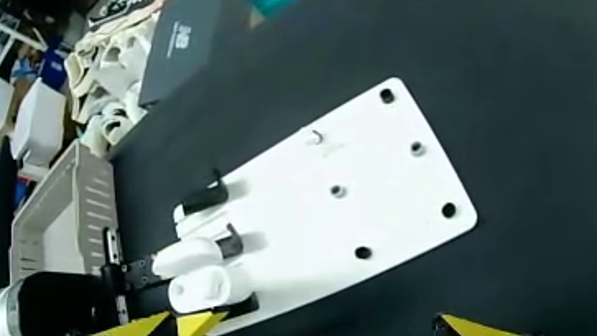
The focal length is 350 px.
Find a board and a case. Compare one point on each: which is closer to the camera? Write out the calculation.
Board: pixel (351, 188), depth: about 31.0 cm
Case: pixel (194, 274), depth: about 19.5 cm
Comparison: 19.5 < 31.0
Closer: case
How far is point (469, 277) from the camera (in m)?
0.256
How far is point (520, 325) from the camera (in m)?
0.227
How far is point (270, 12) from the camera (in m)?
1.099
